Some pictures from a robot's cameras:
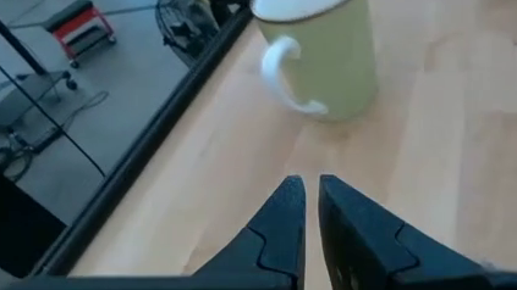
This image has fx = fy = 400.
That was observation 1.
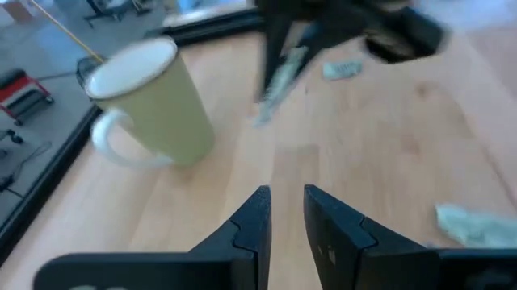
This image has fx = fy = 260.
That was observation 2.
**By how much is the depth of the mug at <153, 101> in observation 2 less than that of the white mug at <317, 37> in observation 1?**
6.6 cm

